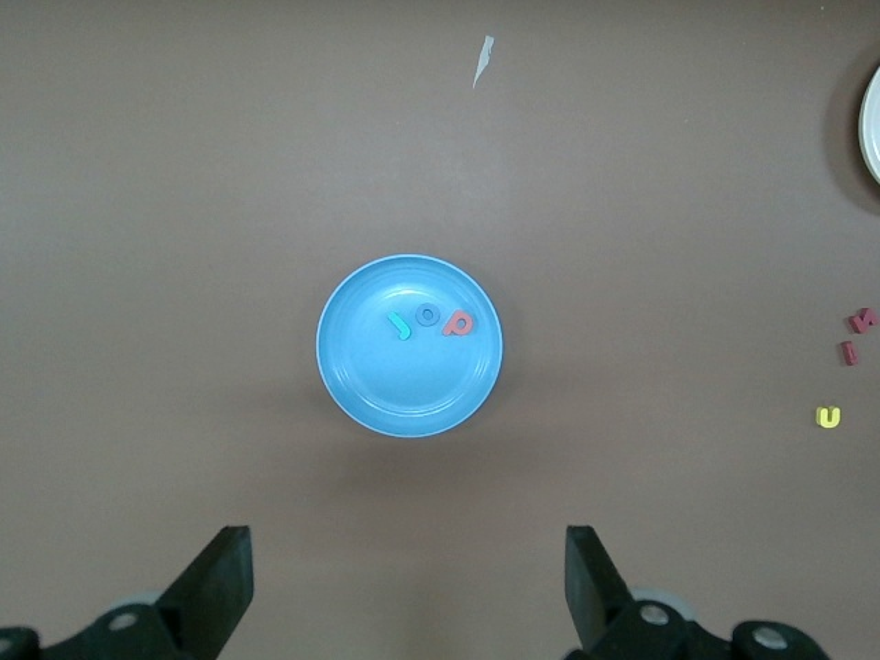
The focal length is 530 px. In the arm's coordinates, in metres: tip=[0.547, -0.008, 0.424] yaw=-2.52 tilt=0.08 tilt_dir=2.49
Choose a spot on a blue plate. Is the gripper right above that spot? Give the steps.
Blue plate: at (410, 347)
Where the gripper would land: (426, 330)
Offset right in the picture: about -0.018 m
Offset up in the picture: about -0.018 m
Picture right, in the arm's axes = (cos(yaw), sin(yaw)) = (cos(-2.52), sin(-2.52)) = (-0.813, -0.582)
Picture up, in the arm's axes = (-sin(yaw), cos(yaw)) = (0.582, -0.813)
Move = offset right * picture right + offset up * picture up = -0.018 * (-0.813, -0.582) + (-0.018) * (0.582, -0.813) = (0.004, 0.025) m
Goal = tip + move = (0.547, -0.008) + (0.004, 0.025) = (0.551, 0.017) m
Distance to move = sqrt(0.004^2 + 0.025^2) = 0.025 m
Lined up (within 0.02 m)? 0.025 >= 0.02, so no
